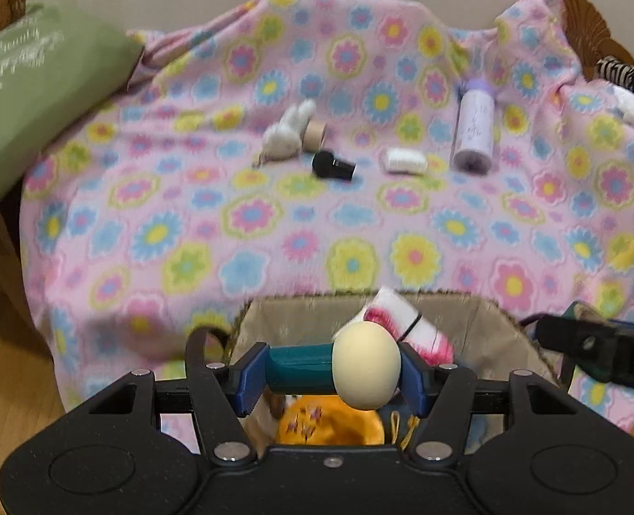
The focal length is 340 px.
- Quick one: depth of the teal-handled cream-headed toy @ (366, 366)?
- about 11.8 centimetres
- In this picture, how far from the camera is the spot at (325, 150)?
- about 44.7 centimetres
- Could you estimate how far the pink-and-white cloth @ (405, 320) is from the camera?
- about 25.4 centimetres
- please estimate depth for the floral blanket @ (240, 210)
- about 37.8 centimetres
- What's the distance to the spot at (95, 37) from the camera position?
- about 40.2 centimetres
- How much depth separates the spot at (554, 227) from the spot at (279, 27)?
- about 10.0 centimetres
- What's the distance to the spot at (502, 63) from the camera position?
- about 48.4 centimetres
